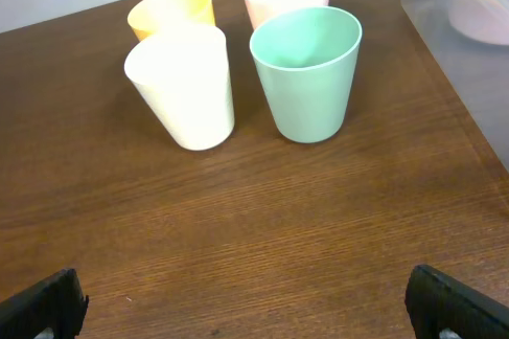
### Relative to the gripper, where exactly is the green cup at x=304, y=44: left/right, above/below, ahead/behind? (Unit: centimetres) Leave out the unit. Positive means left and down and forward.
[-4.5, -3.9, +21.8]

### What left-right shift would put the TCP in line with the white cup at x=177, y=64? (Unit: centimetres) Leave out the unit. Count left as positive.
+5.9

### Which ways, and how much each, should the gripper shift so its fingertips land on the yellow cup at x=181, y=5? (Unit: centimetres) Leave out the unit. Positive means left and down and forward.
[+6.6, -6.7, +29.1]

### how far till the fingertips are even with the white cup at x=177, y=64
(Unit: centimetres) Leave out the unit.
21.9

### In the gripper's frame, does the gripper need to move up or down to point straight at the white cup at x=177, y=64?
up

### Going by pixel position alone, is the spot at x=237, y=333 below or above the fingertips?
below

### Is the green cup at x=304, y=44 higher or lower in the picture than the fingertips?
higher

